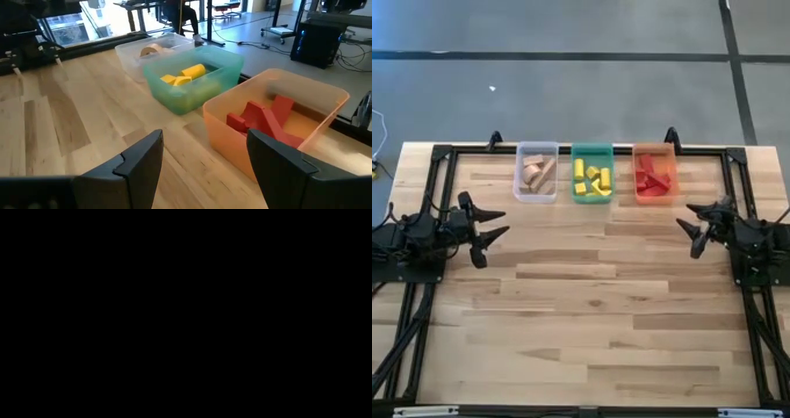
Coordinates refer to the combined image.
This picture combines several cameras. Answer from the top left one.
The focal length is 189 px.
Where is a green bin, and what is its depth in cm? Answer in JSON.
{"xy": [186, 98], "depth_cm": 33.2}
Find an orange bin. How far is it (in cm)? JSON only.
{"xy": [232, 139], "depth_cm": 22.6}
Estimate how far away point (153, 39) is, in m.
0.56
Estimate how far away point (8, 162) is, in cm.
27.9
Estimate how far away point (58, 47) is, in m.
0.63
